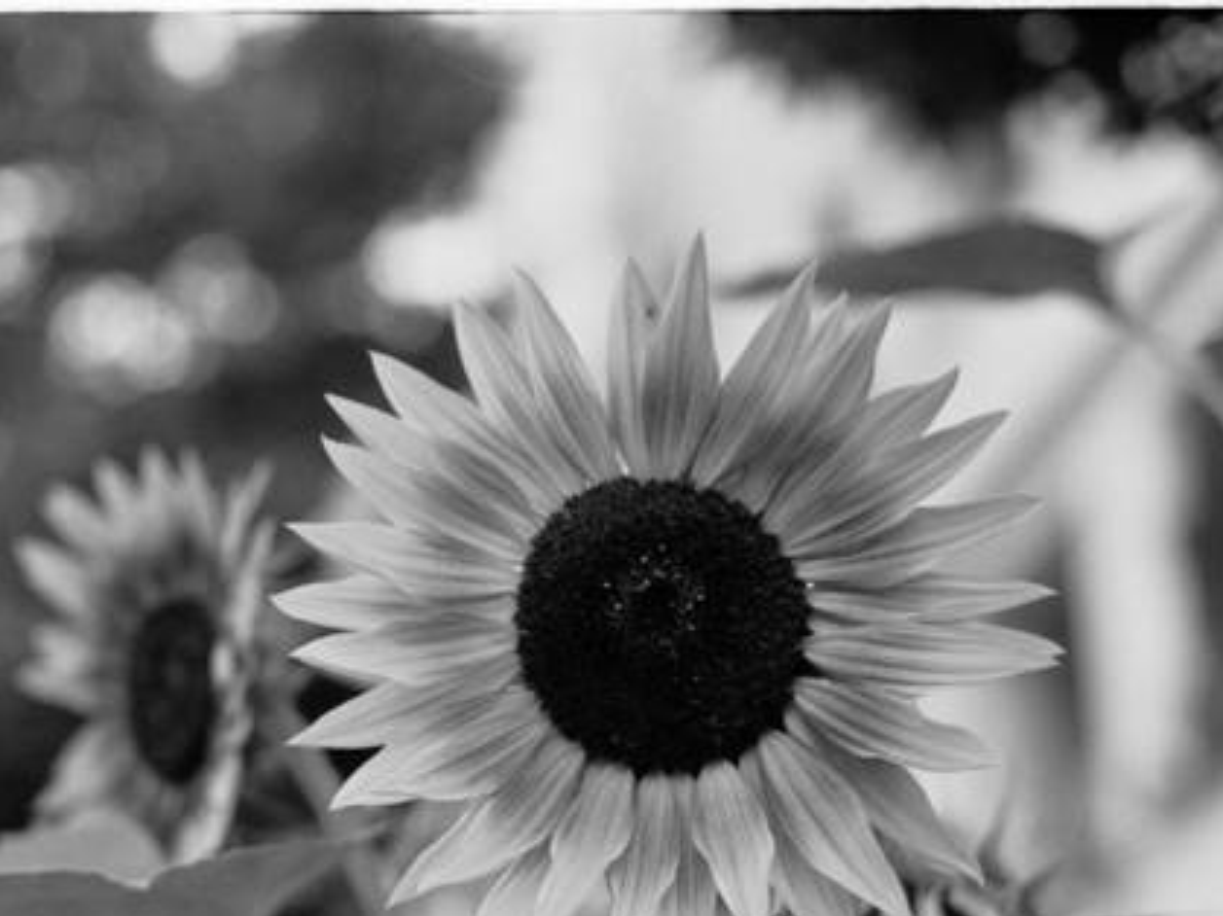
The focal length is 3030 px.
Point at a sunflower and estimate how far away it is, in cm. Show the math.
Pixel: (664, 619)
Edge pixels: (296, 526), (985, 748)
Size in pixels = sqrt((985 - 296)^2 + (748 - 526)^2) = 724 px
True size ≈ 13.4 cm
Depth = focal length * true size / size in pixels = 3030 * 13.4 / 724 = 56.1 cm
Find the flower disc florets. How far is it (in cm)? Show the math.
Pixel: (661, 625)
Edge pixels: (561, 509), (757, 739)
Size in pixels = sqrt((757 - 561)^2 + (739 - 509)^2) = 302 px
True size ≈ 5.6 cm
Depth = focal length * true size / size in pixels = 3030 * 5.6 / 302 = 56.2 cm
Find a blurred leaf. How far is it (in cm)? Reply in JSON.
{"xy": [53, 911], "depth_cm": 60.1}
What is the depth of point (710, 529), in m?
0.56
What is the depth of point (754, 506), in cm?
56.2
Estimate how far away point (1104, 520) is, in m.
0.76
